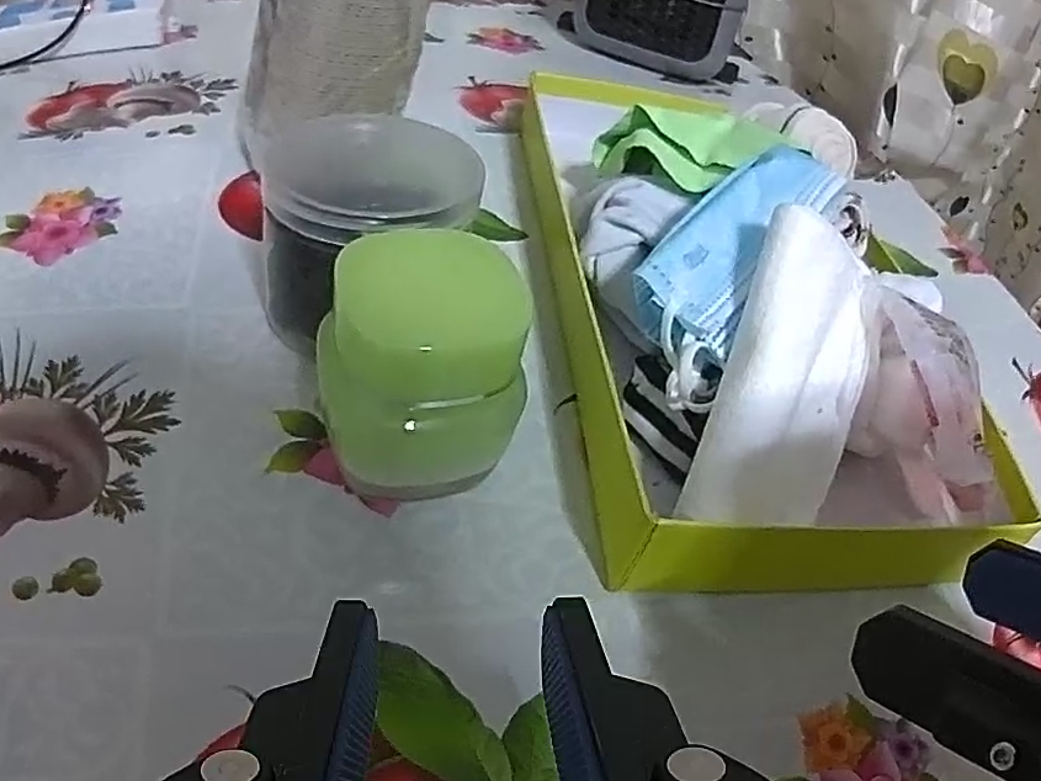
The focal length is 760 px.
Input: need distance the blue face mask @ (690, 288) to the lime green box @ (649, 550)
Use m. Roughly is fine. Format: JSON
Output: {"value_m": 0.08}
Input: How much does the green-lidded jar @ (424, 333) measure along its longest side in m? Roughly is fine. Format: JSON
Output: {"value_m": 0.07}
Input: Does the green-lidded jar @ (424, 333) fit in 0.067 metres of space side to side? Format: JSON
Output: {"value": true}
